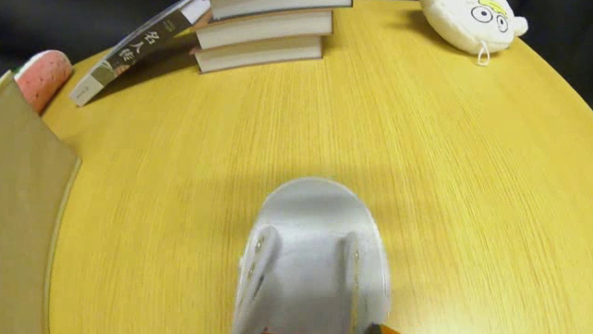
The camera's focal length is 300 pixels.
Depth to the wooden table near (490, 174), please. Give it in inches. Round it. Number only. 9
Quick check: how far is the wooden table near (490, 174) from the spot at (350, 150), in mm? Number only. 127
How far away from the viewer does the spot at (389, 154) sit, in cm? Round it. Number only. 25
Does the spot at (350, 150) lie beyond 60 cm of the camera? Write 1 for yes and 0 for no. 0
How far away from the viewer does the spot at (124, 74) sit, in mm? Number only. 456
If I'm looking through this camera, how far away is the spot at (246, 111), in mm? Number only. 319
